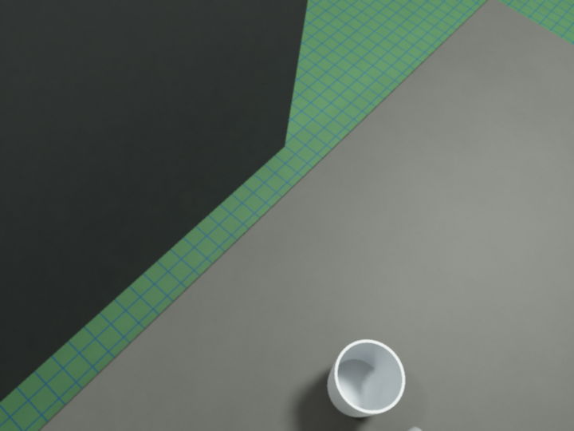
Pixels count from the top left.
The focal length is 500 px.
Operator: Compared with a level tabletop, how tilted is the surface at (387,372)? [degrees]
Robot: 86°
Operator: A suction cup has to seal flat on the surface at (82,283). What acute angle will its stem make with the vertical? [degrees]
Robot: 90°
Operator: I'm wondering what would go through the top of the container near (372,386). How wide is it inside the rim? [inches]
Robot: 2.2 inches
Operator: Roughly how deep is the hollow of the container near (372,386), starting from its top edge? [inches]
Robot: 2.1 inches
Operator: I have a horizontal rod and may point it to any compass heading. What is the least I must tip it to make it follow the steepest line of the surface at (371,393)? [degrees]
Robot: 0°
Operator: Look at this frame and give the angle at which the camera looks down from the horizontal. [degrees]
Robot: 61°
